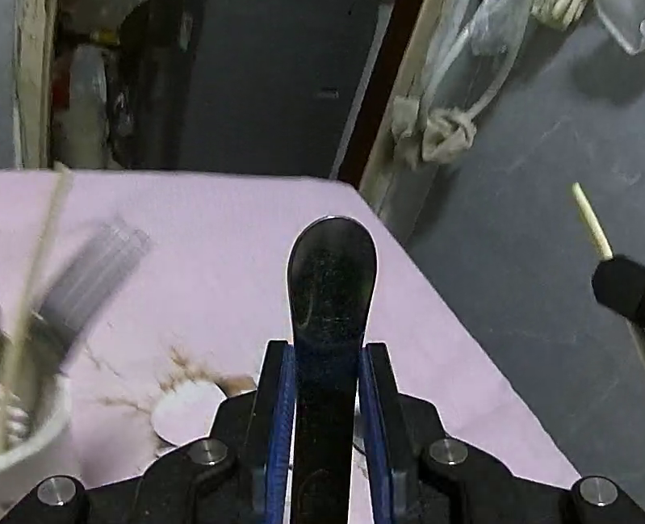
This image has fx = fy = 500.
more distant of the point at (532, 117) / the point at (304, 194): The point at (532, 117)
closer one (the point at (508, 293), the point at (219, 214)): The point at (219, 214)
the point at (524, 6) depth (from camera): 71.0 centimeters
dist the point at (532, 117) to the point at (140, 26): 124.6 centimeters
